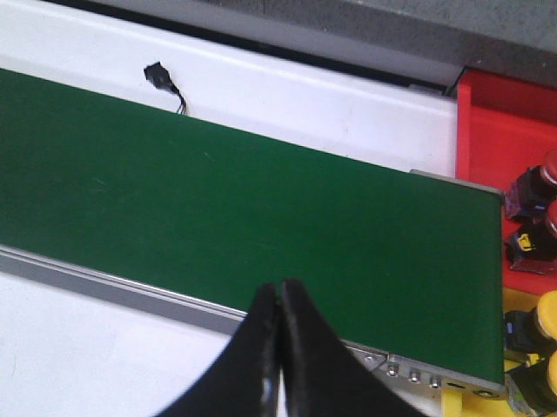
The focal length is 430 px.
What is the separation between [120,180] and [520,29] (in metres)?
0.393

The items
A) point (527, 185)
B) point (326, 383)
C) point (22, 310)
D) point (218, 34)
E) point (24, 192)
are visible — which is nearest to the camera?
point (326, 383)

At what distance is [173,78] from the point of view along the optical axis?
0.476 metres

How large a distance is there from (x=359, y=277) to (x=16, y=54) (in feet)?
1.454

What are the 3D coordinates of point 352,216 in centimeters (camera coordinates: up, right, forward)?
(-1.4, 5.8, 32.5)

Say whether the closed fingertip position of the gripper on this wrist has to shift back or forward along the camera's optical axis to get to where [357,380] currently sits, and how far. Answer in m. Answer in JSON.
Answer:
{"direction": "back", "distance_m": 0.048}

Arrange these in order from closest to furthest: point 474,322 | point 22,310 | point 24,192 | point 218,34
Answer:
point 474,322 → point 24,192 → point 22,310 → point 218,34

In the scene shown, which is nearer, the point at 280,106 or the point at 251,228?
the point at 251,228

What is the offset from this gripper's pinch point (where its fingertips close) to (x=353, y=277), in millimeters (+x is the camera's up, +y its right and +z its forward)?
(-24, 52, 184)

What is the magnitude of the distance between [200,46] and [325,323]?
0.472 meters

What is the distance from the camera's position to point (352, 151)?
1.460ft

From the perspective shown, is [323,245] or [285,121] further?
[285,121]

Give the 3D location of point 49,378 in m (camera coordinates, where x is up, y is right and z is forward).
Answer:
(-0.132, -0.166, 0.316)

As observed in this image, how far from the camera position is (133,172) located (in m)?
0.329

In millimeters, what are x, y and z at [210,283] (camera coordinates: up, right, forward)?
(-58, -45, 291)

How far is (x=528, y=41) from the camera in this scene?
16.04 inches

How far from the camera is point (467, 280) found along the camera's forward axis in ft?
1.004

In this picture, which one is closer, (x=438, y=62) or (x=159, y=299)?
(x=159, y=299)

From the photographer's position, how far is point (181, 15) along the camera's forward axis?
49.9 centimetres

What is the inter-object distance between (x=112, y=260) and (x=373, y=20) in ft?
1.074

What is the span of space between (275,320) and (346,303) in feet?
0.694

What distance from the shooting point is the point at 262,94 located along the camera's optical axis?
0.475 metres

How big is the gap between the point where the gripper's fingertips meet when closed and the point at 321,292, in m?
0.182

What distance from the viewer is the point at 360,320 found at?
286 mm

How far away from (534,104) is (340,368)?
494 mm

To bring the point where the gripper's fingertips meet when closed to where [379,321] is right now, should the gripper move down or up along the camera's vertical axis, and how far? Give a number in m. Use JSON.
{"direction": "down", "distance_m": 0.050}

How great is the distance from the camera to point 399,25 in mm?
422
